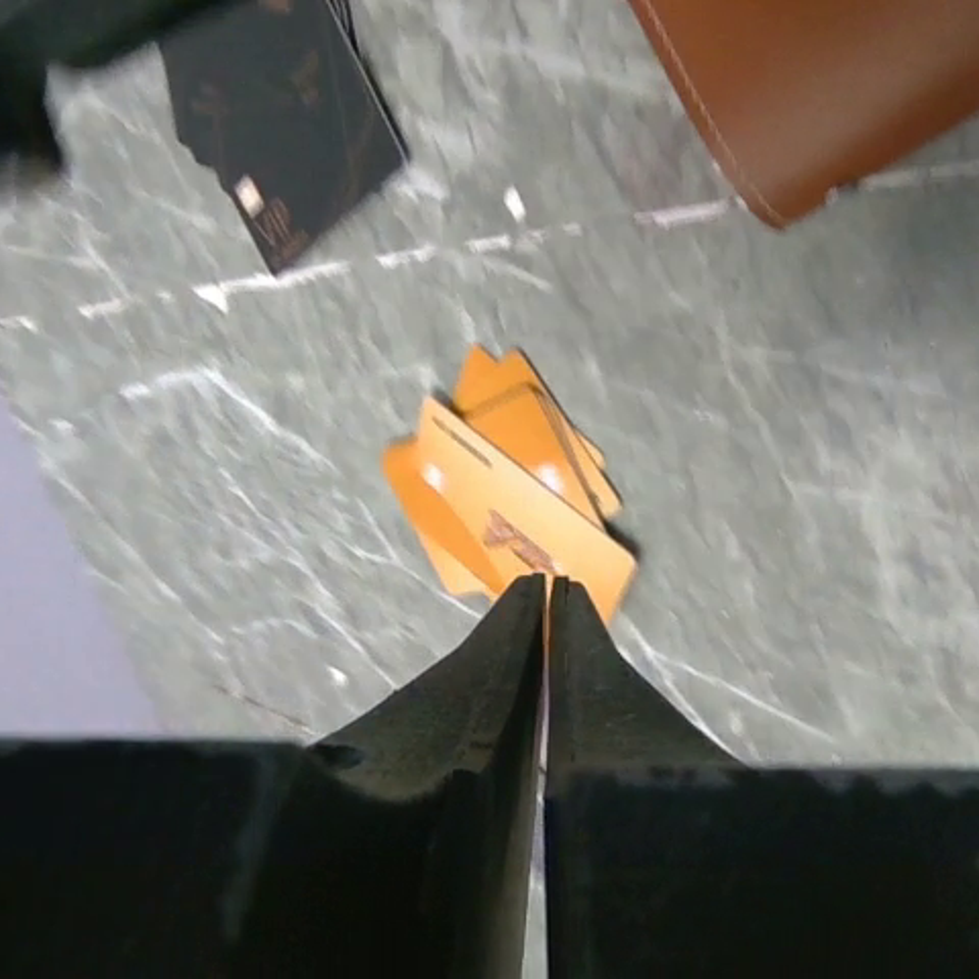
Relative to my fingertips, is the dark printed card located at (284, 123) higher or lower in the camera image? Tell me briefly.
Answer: In the camera image, the dark printed card located at (284, 123) appears higher than the fingertips.
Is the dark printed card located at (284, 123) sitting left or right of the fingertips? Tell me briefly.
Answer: Left, as far as I can tell.
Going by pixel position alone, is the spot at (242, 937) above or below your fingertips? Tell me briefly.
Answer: In the image, the spot at (242, 937) is below the fingertips.
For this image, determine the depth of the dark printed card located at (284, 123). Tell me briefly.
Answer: 264 mm from the camera.
